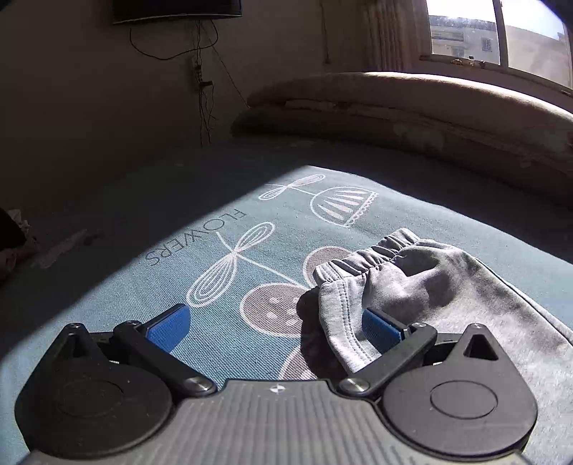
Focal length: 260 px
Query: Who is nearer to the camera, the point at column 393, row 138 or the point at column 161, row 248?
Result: point at column 161, row 248
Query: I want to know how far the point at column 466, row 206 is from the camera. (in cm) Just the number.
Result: 31.8
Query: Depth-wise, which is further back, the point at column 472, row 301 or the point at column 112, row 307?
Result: point at column 112, row 307
